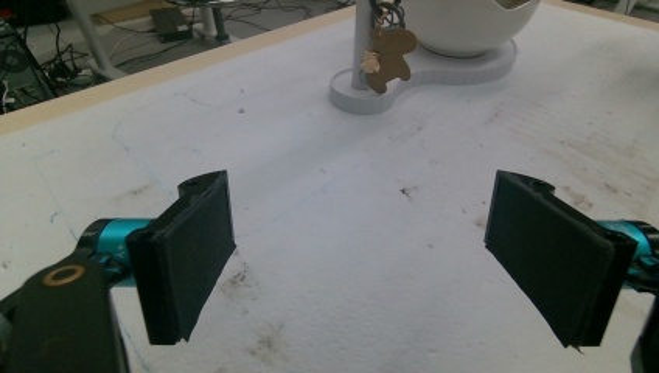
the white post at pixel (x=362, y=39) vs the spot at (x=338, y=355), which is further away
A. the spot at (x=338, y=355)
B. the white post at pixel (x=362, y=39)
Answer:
B.
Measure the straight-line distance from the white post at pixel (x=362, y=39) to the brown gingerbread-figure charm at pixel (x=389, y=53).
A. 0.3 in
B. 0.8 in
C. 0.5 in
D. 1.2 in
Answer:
D.
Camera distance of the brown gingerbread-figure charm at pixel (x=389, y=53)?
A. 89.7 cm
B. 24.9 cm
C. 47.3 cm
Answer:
B.
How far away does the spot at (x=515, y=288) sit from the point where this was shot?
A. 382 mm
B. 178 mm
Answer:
B.
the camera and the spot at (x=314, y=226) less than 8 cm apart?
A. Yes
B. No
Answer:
B.
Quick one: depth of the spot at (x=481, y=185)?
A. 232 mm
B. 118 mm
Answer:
A.
